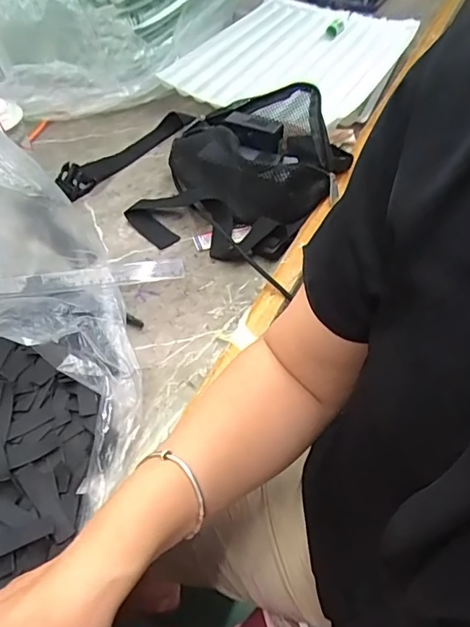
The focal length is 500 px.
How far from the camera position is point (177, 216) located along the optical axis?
65.7 cm

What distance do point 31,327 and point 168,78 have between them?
531 millimetres

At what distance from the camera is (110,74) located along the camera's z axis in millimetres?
815

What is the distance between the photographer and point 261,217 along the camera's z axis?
0.611 metres

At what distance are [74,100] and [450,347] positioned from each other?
2.466 feet

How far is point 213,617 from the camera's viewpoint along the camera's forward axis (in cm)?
90.0

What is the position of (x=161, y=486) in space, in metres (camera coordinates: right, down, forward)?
(-0.048, 0.112, 0.322)

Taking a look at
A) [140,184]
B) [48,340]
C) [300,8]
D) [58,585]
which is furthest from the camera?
[300,8]

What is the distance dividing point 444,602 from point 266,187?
499 millimetres

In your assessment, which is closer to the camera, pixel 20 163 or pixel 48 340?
pixel 48 340

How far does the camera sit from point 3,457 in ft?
1.378

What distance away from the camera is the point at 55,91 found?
0.780 meters

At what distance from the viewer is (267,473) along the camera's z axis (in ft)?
1.208

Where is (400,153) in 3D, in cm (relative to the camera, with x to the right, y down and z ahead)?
(8.0, -7.7, 24.4)

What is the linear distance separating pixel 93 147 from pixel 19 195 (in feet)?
0.922

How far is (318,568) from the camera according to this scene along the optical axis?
401 millimetres

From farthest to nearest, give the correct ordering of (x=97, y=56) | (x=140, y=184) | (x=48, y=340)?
(x=97, y=56) > (x=140, y=184) > (x=48, y=340)

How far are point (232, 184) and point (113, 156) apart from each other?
0.222 meters

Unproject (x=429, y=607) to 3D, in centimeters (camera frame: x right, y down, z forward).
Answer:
(9.9, 15.0, 25.1)

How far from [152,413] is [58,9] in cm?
65.8

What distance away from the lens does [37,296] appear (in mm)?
540

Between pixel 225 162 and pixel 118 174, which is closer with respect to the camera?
pixel 225 162

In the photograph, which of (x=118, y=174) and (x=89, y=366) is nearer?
(x=89, y=366)
